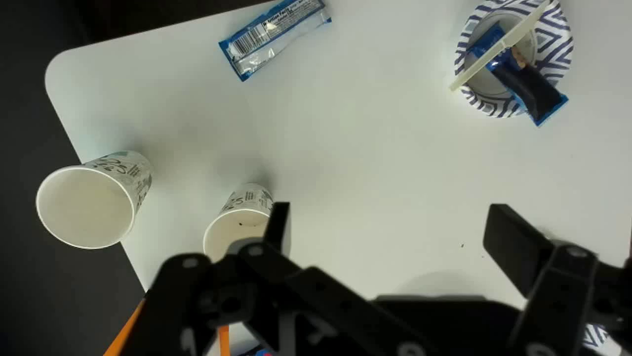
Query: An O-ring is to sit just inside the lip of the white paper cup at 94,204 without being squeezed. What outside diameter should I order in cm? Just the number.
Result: 8.9
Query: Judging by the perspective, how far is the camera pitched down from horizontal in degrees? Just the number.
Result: 69
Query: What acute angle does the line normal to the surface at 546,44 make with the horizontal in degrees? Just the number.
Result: 55
